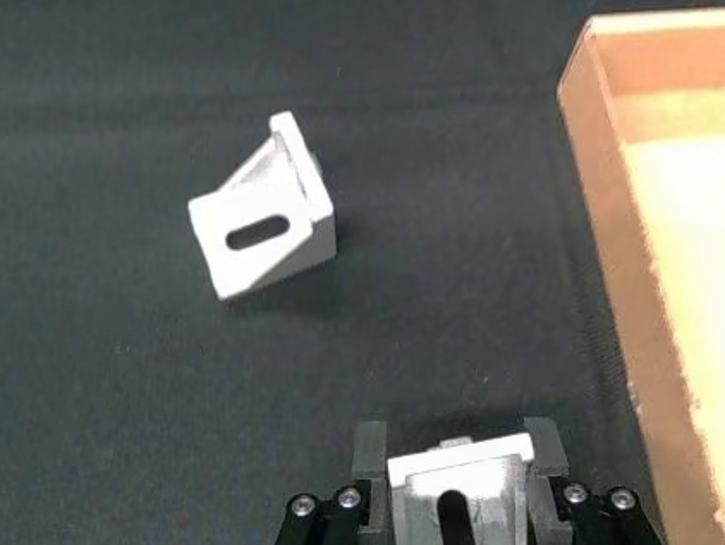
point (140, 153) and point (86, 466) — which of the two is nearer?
point (86, 466)

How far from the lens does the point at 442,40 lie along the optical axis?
0.257 metres

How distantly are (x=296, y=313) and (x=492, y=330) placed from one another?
64 millimetres

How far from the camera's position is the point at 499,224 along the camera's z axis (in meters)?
0.233

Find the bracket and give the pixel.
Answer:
(456, 511)

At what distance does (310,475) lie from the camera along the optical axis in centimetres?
20.8

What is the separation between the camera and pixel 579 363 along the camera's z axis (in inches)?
8.59

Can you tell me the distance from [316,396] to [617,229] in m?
0.108

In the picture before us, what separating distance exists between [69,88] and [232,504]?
0.157 m

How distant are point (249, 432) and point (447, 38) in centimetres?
16.1

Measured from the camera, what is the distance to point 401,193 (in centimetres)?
23.6

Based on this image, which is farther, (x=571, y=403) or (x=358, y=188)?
(x=358, y=188)

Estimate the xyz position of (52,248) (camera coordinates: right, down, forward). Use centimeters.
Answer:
(-10.2, -0.8, 22.8)

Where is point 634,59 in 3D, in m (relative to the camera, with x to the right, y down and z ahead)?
(0.097, -0.075, 0.229)

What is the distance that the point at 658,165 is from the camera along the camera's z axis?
24.1 cm

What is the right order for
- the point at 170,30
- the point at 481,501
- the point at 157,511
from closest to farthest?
the point at 481,501, the point at 157,511, the point at 170,30

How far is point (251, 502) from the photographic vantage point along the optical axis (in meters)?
0.205

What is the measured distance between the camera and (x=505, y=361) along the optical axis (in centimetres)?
21.8
